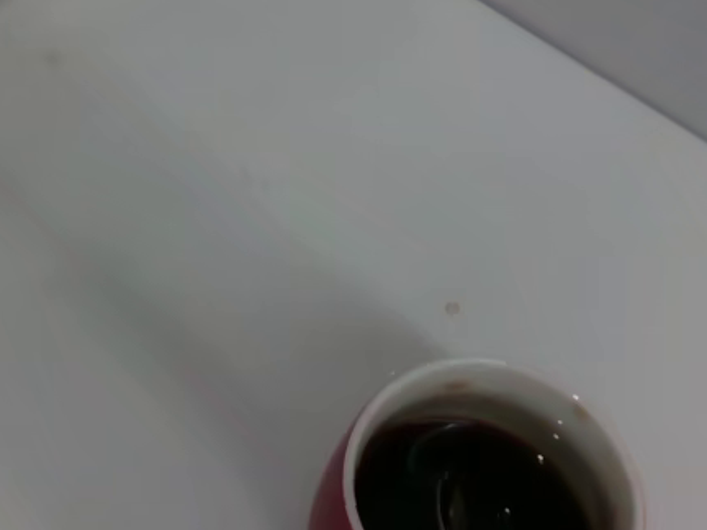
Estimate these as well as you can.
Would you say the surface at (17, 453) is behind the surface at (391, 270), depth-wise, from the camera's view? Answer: no
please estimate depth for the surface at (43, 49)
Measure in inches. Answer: about 17.6 inches
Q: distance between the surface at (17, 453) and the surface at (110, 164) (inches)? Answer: about 5.1 inches
